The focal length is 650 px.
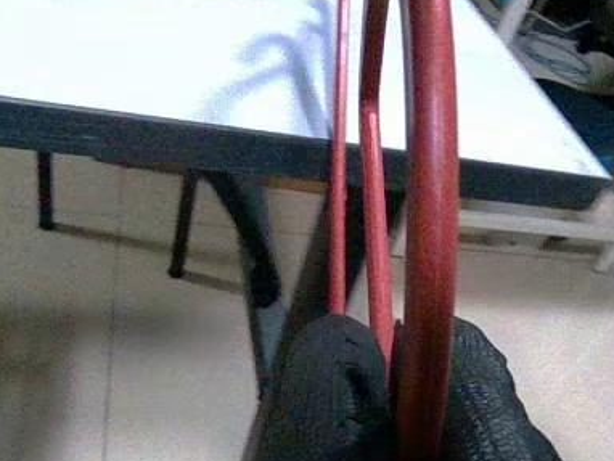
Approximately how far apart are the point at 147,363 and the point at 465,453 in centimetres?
96.3

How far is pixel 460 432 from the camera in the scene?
0.197 ft

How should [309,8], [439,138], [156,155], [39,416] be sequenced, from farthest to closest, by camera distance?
1. [39,416]
2. [309,8]
3. [156,155]
4. [439,138]

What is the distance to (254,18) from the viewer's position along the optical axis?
10.40 inches

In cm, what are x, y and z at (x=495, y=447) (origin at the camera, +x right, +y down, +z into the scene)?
(1.7, 2.0, 5.8)

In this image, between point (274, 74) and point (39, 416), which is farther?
point (39, 416)

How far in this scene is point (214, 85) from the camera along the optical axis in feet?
0.716

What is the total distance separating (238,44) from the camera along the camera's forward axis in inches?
9.65

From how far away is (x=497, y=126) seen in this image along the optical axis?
0.817 feet

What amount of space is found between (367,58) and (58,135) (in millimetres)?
94

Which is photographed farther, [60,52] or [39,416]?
[39,416]

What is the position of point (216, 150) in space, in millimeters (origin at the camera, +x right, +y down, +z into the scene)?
(-28, -24, 204)

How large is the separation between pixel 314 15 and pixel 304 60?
43mm

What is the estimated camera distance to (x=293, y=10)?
279 mm

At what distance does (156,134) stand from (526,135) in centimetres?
14.0

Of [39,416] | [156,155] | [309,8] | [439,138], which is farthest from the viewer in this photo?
[39,416]

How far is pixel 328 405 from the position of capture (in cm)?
6.5

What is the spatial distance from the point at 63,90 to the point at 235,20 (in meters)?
0.088

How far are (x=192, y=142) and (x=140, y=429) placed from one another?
781mm

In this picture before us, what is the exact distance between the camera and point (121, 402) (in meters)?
0.916

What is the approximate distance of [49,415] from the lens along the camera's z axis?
2.889 feet

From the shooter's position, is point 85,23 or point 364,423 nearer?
point 364,423

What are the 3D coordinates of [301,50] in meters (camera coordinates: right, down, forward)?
(-0.002, -0.068, 0.254)
